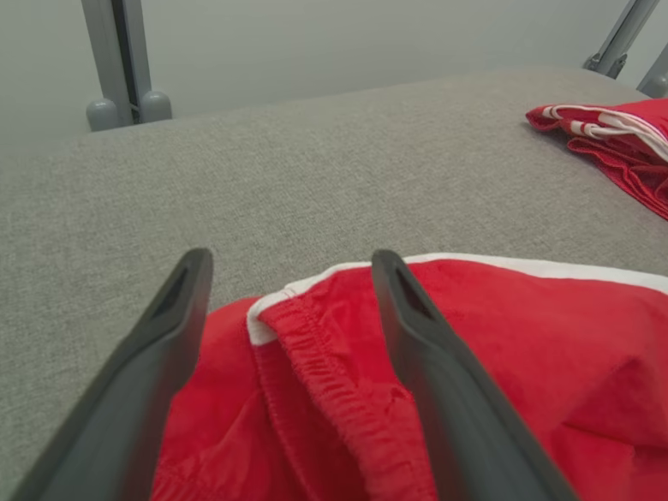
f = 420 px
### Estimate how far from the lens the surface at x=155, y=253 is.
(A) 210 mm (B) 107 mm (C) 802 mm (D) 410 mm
(A)

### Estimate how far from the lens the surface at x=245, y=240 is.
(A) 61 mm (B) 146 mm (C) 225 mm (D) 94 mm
(C)

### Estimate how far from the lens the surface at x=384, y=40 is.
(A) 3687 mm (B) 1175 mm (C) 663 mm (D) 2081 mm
(C)

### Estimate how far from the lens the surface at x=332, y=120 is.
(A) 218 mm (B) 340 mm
(B)

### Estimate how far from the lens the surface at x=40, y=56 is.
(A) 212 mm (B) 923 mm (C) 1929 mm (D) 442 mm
(D)

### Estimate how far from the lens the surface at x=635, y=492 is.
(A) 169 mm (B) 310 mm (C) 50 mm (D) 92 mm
(A)

